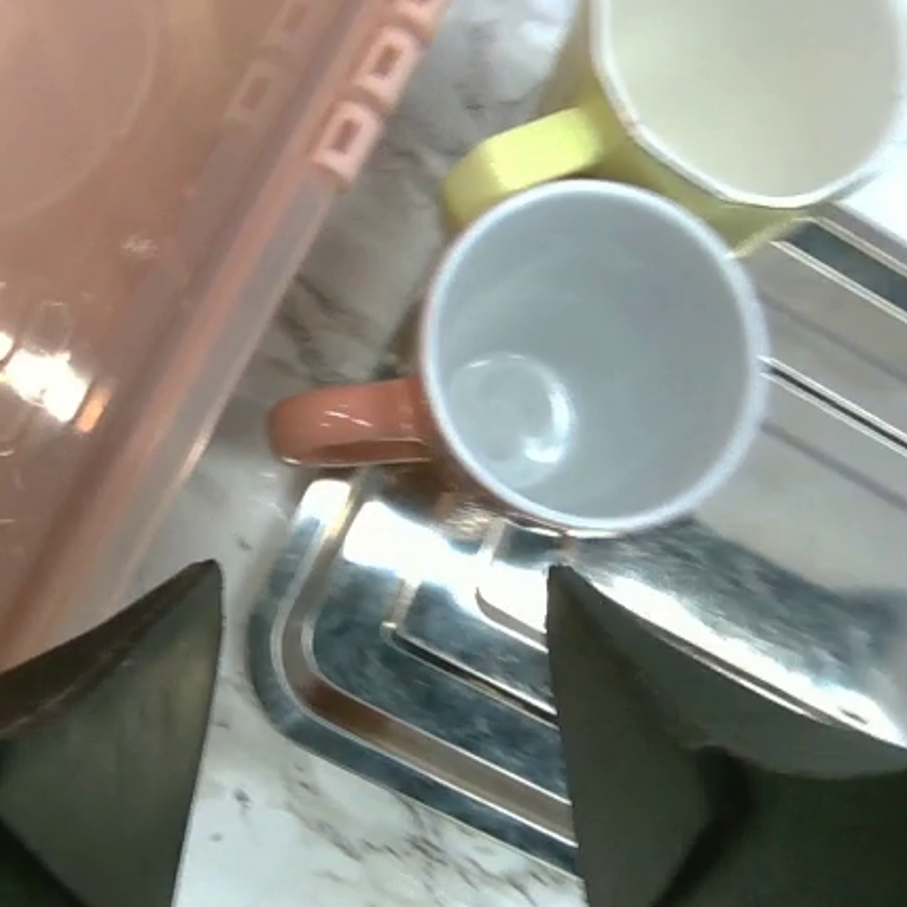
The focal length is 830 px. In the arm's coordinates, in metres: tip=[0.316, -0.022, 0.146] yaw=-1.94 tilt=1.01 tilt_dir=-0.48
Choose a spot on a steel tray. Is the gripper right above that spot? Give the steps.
Steel tray: pixel (435, 681)
Going straight down, the gripper lands at: (331, 582)
Offset right in the image ≈ 0.035 m
Offset up in the image ≈ -0.033 m
Image right, in the arm's axes = (cos(yaw), sin(yaw)) = (cos(-1.94), sin(-1.94)) = (-0.361, -0.933)
Image up, in the arm's axes = (-sin(yaw), cos(yaw)) = (0.933, -0.361)
Move = offset right × image right + offset up × image up = 0.035 × (-0.361, -0.933) + (-0.033) × (0.933, -0.361) = (-0.043, -0.021) m
Target = tip + move = (0.316, -0.022) + (-0.043, -0.021) = (0.273, -0.043) m
Length of the move = √((-0.043)² + (-0.021)²) = 0.048 m
Lined up (within 0.02 m)? 0.048 ≥ 0.02, so no
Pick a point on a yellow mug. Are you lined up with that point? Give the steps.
Yellow mug: pixel (753, 66)
Going straight down, the gripper lands at: (331, 582)
Offset right in the image ≈ 0.091 m
Offset up in the image ≈ 0.124 m
Image right, in the arm's axes = (cos(yaw), sin(yaw)) = (cos(-1.94), sin(-1.94)) = (-0.361, -0.933)
Image up, in the arm's axes = (-sin(yaw), cos(yaw)) = (0.933, -0.361)
Move = offset right × image right + offset up × image up = 0.091 × (-0.361, -0.933) + 0.124 × (0.933, -0.361) = (0.083, -0.130) m
Target = tip + move = (0.316, -0.022) + (0.083, -0.130) = (0.399, -0.152) m
Length of the move = √(0.083² + (-0.130)²) = 0.154 m
Lined up (within 0.02 m)? 0.154 ≥ 0.02, so no
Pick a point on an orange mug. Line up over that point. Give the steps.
Orange mug: pixel (594, 363)
Going straight down, the gripper lands at: (331, 582)
Offset right in the image ≈ 0.078 m
Offset up in the image ≈ 0.069 m
Image right, in the arm's axes = (cos(yaw), sin(yaw)) = (cos(-1.94), sin(-1.94)) = (-0.361, -0.933)
Image up, in the arm's axes = (-sin(yaw), cos(yaw)) = (0.933, -0.361)
Move = offset right × image right + offset up × image up = 0.078 × (-0.361, -0.933) + 0.069 × (0.933, -0.361) = (0.036, -0.098) m
Target = tip + move = (0.316, -0.022) + (0.036, -0.098) = (0.352, -0.120) m
Length of the move = √(0.036² + (-0.098)²) = 0.104 m
Lined up to begin with (within 0.02 m)? 0.104 ≥ 0.02, so no
